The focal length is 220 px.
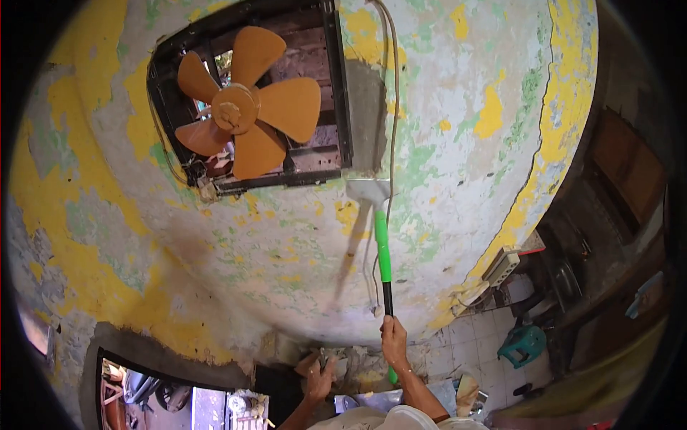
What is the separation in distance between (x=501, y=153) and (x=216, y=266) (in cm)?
97.3

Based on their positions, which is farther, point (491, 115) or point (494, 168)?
point (494, 168)

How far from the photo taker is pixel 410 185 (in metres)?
0.487

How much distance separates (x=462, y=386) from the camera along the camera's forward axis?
147.1 cm

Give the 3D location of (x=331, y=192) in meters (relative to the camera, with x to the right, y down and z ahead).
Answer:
(-0.031, -0.061, 0.495)

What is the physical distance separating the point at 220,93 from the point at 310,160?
245mm

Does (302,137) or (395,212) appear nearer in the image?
(302,137)

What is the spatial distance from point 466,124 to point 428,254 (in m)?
0.453

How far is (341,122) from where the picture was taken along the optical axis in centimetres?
35.7

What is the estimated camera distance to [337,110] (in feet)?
1.131

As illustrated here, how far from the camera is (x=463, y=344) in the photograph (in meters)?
1.803

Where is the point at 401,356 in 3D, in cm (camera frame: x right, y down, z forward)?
(14.8, 36.1, 48.8)

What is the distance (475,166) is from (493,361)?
2342mm

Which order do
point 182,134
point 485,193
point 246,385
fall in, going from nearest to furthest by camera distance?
point 182,134 → point 485,193 → point 246,385

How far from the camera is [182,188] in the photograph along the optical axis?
455 millimetres

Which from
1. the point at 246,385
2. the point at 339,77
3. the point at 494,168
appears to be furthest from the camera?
the point at 246,385

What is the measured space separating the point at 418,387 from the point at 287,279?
1.946 ft

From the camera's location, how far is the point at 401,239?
0.627 metres

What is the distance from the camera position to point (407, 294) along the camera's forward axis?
3.021 feet

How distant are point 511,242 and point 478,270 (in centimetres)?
20.6

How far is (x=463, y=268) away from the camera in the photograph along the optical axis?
2.534 ft

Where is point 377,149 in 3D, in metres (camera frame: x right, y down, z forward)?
(0.063, -0.137, 0.413)

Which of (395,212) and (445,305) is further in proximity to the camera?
(445,305)
